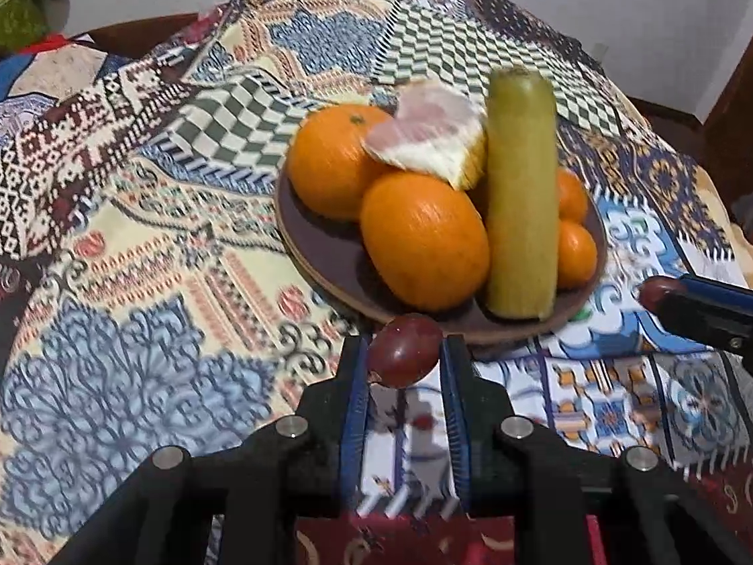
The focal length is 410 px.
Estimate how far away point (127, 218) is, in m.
0.178
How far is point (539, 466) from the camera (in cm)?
6.5
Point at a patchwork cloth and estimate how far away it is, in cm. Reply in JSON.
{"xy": [103, 282], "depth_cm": 15.5}
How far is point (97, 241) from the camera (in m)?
0.161
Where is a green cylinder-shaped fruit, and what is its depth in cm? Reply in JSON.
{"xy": [521, 194], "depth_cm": 17.1}
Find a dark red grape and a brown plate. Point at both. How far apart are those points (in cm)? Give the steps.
Dark red grape: at (403, 347), depth ~ 11.6 cm
Brown plate: at (325, 253), depth ~ 19.8 cm
Offset across the image ~ 4.6 cm
Depth offset = 19.8 - 11.6 = 8.2 cm
Distance = sqrt(offset across the image**2 + depth offset**2) = sqrt(4.6**2 + 8.2**2) = 9.4 cm
